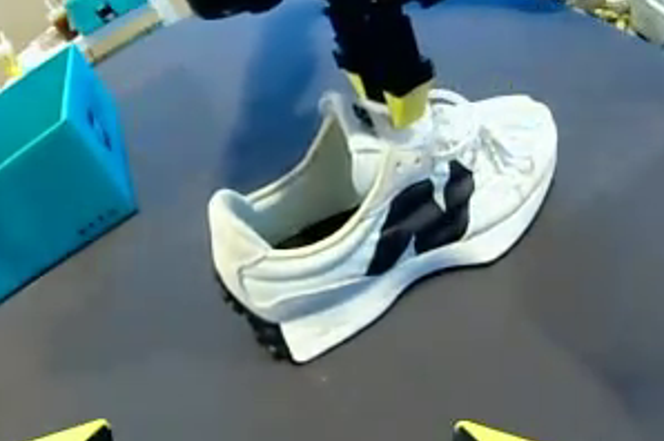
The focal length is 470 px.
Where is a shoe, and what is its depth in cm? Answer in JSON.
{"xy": [382, 208], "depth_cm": 27.6}
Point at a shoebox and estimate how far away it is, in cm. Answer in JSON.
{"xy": [25, 183], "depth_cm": 43.1}
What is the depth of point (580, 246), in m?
0.300
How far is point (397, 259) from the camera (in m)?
0.299
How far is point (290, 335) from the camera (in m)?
0.309
